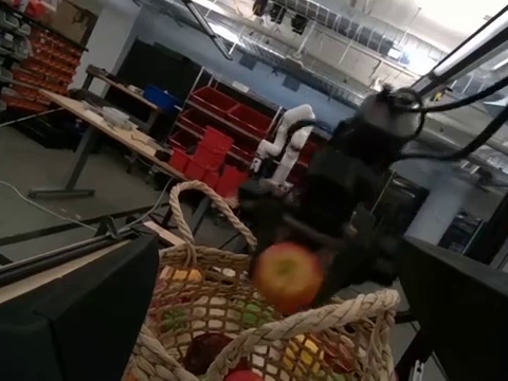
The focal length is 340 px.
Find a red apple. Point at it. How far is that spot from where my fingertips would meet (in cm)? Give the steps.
Where the fingertips would meet: at (283, 254), depth ≈ 11.0 cm
Red apple: at (289, 273), depth ≈ 29.1 cm
Forward = object depth − fingertip depth = 29.1 − 11.0 = 18.1 cm
Right of the fingertips ≈ 2.2 cm
Down from the fingertips ≈ 4.8 cm
Distance = √(forward² + right² + down²) = √(18.1² + 2.2² + 4.8²) = 18.9 cm
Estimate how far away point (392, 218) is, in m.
4.630
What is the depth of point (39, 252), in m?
2.076
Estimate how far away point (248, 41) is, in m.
4.629
